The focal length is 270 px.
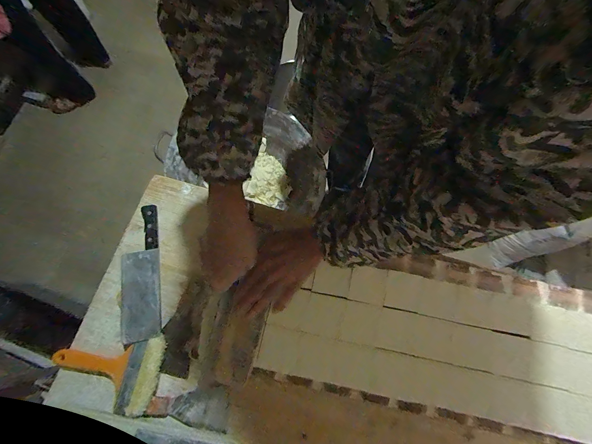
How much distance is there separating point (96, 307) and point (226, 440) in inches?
13.93

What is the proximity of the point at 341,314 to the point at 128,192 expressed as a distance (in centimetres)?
77.4

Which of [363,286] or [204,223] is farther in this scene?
[204,223]

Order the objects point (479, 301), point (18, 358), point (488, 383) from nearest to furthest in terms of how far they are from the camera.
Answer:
1. point (488, 383)
2. point (479, 301)
3. point (18, 358)

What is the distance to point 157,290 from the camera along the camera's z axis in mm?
531

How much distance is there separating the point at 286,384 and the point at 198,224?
14.38 inches

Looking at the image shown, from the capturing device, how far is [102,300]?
532mm

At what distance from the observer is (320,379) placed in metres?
0.492

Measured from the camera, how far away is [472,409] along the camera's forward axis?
474 mm

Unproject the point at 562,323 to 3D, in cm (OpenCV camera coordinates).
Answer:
(51.5, 19.6, 51.6)

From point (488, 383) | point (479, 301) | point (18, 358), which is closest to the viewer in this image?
point (488, 383)

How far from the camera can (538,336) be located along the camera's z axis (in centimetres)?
49.5

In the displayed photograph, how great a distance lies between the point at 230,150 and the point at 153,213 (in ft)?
1.112

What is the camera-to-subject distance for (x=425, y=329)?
0.497 m

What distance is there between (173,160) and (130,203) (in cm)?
22.0

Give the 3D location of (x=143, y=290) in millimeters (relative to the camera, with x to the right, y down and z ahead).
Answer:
(-303, 135, 529)

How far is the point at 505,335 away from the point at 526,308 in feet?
0.260

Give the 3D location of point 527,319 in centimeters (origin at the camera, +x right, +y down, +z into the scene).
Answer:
(44.2, 18.6, 51.1)

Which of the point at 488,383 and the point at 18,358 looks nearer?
the point at 488,383

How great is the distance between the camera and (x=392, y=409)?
1.587 feet

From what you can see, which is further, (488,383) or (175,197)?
(175,197)

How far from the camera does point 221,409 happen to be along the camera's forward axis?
0.486m

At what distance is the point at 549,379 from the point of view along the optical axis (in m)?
0.487
